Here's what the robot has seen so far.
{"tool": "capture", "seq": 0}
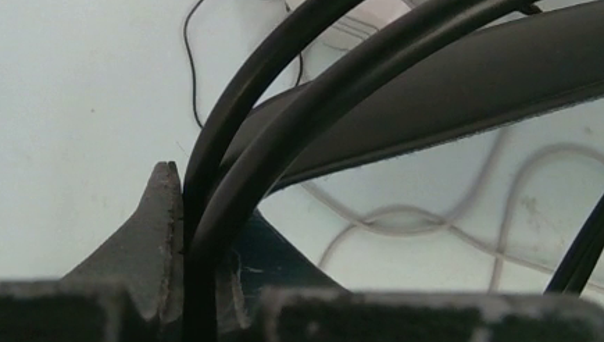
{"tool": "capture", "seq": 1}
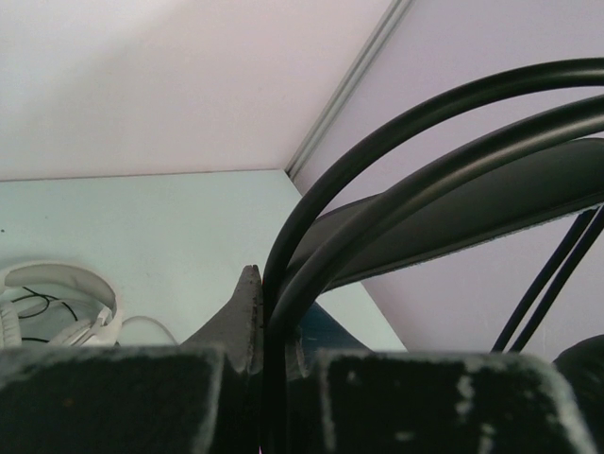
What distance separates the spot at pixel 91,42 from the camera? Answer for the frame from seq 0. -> The spot at pixel 91,42 lies at roughly 552 mm from the camera.
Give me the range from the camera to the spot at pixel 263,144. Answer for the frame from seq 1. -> The spot at pixel 263,144 lies at roughly 992 mm from the camera.
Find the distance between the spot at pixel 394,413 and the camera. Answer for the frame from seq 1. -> The depth of the spot at pixel 394,413 is 32 mm.
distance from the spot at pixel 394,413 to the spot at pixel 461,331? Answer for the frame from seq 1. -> The distance separating the spot at pixel 394,413 and the spot at pixel 461,331 is roughly 909 mm.
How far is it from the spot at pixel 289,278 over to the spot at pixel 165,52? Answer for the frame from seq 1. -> The spot at pixel 165,52 lies at a distance from the spot at pixel 289,278 of about 657 mm.
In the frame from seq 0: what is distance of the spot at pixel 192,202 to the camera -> The distance between the lens and the spot at pixel 192,202 is 110 mm.
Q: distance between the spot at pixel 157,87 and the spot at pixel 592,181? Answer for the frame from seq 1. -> Straight-line distance, the spot at pixel 157,87 to the spot at pixel 592,181: 722 mm.
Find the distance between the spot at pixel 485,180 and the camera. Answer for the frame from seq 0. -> The z-distance from the camera to the spot at pixel 485,180 is 468 mm.
